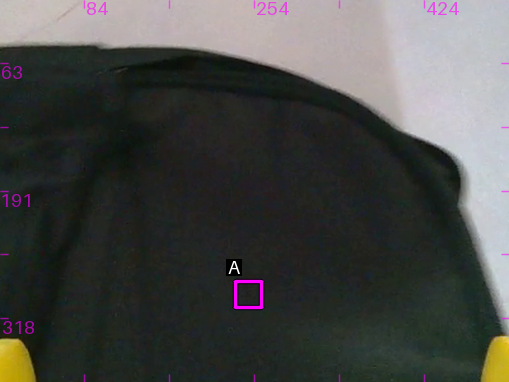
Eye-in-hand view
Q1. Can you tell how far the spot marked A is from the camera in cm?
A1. 21.9 cm

